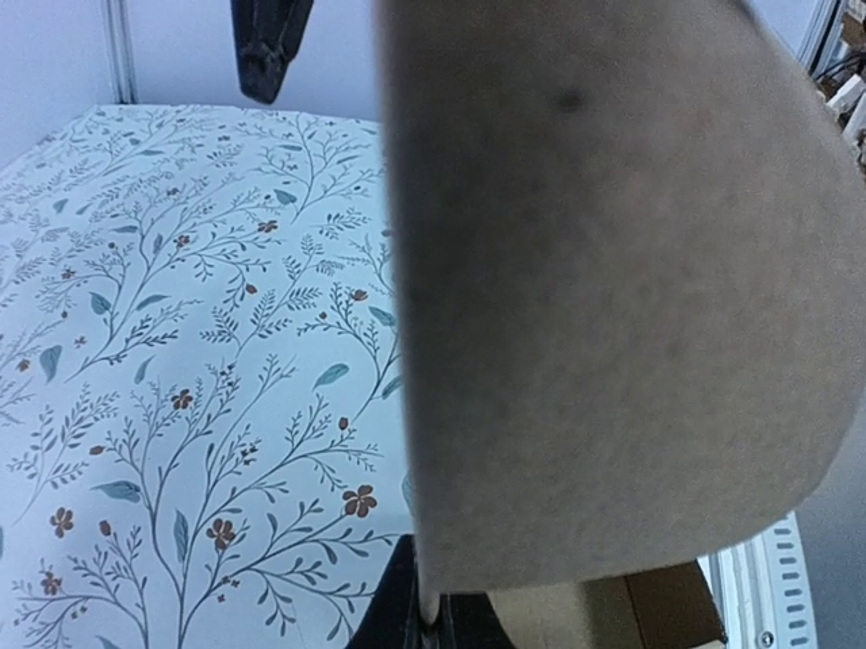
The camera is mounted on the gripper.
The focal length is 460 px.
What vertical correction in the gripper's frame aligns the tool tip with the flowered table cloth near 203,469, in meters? It's 0.080 m down.
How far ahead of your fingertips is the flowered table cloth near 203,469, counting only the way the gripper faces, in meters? Around 0.102 m to go.
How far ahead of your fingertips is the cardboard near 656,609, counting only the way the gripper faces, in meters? Around 0.026 m to go.
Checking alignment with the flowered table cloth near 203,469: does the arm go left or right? For the flowered table cloth near 203,469, it's left.
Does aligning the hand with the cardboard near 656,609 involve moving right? Yes.
